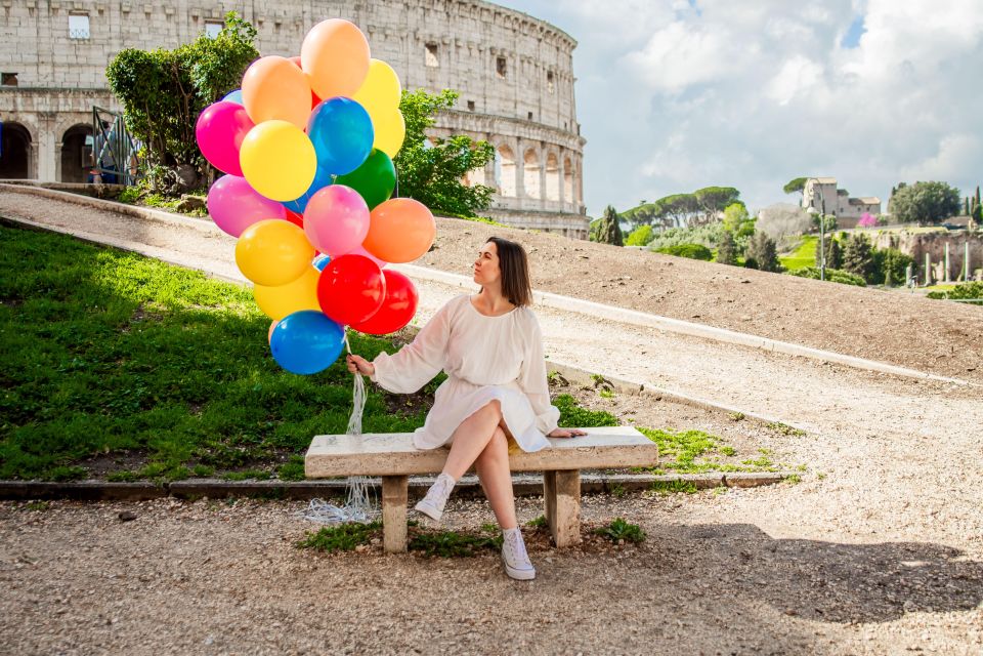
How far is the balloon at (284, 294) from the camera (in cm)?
374.4
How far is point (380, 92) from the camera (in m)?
4.102
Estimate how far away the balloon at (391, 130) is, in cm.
418.4
